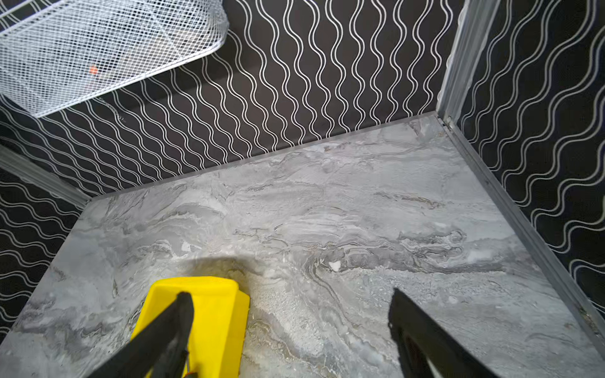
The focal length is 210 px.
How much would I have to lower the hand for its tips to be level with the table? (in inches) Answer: 12.0 inches
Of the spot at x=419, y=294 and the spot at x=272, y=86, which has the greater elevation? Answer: the spot at x=272, y=86
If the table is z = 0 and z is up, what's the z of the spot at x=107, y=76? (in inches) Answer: 12.5 inches
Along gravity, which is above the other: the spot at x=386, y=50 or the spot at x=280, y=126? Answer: the spot at x=386, y=50
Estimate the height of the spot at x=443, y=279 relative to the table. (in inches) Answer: 0.0 inches
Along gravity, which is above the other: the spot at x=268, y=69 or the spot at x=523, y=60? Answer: the spot at x=268, y=69
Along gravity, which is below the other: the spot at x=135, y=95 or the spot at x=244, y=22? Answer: the spot at x=135, y=95
